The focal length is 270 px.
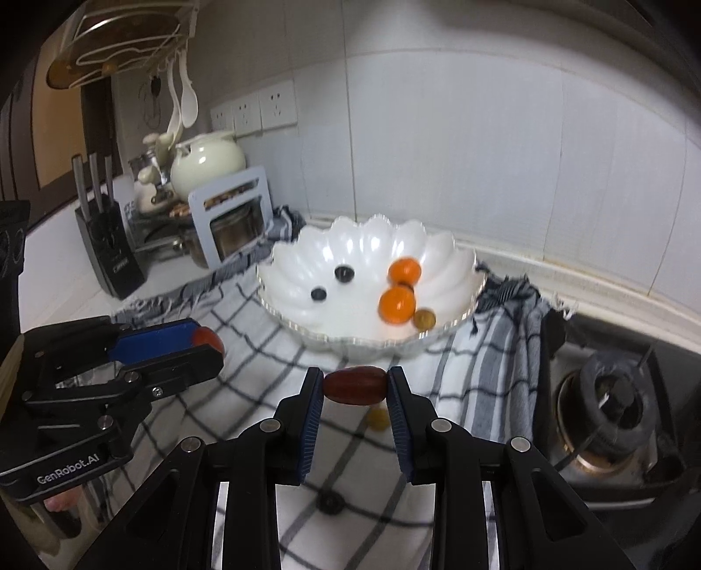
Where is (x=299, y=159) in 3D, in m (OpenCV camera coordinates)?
(-0.106, -0.273, 0.460)

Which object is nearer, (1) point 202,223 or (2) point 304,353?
(2) point 304,353

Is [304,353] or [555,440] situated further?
[304,353]

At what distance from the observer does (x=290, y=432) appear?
0.078 metres

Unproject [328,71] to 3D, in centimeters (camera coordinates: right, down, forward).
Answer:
(-4.3, -38.5, 32.9)

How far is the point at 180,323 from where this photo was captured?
0.430 feet

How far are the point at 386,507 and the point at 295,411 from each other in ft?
0.504

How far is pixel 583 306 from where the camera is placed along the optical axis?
327mm

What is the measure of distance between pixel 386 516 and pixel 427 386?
0.449 ft

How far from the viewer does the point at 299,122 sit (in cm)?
41.1

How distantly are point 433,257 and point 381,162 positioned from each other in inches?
6.98

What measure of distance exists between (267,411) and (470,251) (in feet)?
1.041

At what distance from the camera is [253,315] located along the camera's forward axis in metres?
0.366

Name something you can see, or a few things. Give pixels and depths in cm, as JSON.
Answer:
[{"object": "darker date", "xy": [355, 385], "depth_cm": 11.8}]

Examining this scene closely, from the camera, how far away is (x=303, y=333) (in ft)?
0.786

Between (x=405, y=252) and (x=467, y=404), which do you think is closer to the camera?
(x=467, y=404)

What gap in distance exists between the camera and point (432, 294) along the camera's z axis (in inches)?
14.25

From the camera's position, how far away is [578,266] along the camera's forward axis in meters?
0.333
